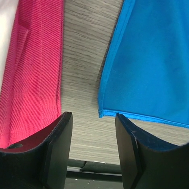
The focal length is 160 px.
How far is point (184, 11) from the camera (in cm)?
14.2
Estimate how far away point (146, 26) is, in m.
0.14
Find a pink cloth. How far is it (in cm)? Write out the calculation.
Position in the image: (32, 73)
Endpoints: (5, 69), (60, 80)
Size in pixels = √((60 - 5)² + (80 - 69)²) = 56 px
Actual size ≈ 4.8 cm
Depth = focal length × actual size / size in pixels = 160 × 4.8 / 56 = 13.7 cm
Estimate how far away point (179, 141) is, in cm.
23.3
